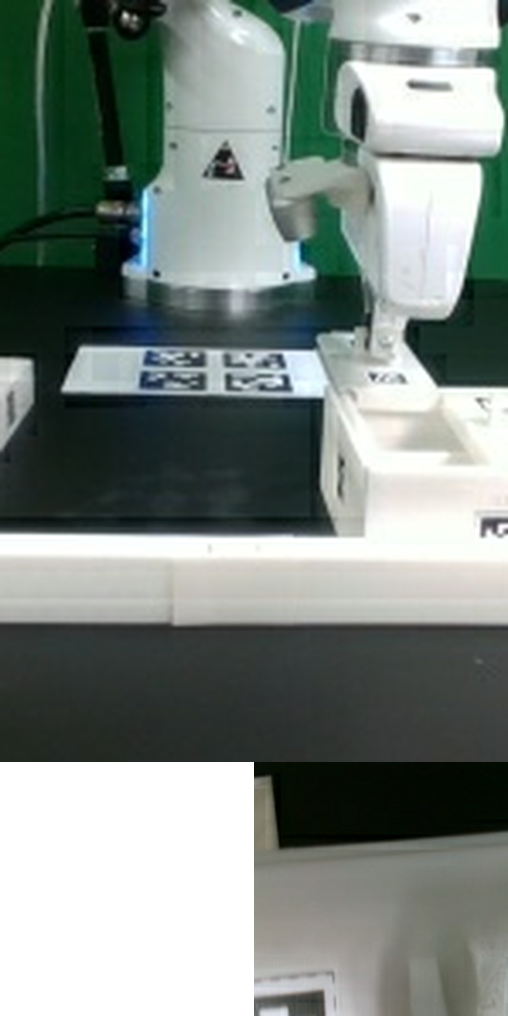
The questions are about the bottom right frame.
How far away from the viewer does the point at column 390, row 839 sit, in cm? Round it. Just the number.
14
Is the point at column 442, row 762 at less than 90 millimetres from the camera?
No.
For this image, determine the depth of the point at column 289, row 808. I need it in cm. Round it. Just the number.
13
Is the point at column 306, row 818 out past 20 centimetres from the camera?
No.
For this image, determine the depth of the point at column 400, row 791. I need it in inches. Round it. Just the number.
5
